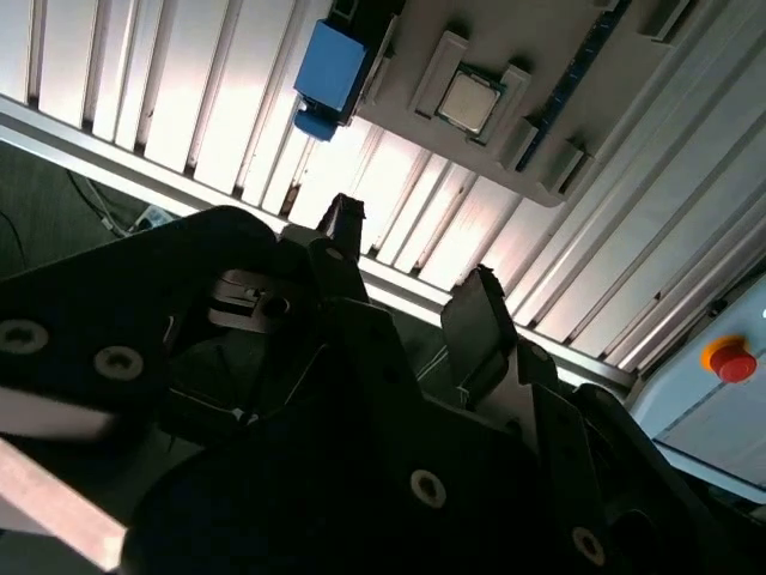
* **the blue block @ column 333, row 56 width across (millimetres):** 21
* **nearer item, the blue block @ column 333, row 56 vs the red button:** blue block
